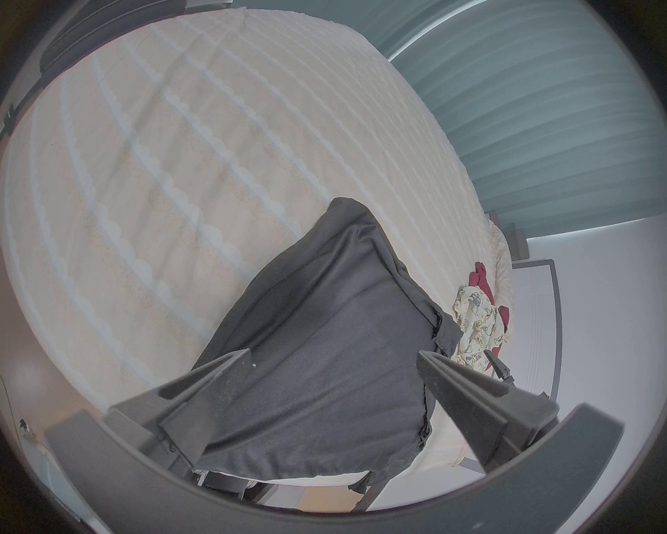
Who is nearer to the camera, the surface at (180,231) or the surface at (395,238)?
the surface at (180,231)
What is the distance between the camera and the surface at (418,270), in centimetres?
36.8 cm
Compute the depth of the surface at (309,221) in camera coordinates. (in centimetres)
23.5 cm
Depth check: is the surface at (406,421) in front of the surface at (238,268) from the camera's point of view? Return a boolean.
false
What depth does the camera see the surface at (356,130) at, in centimetres?
31.7 cm
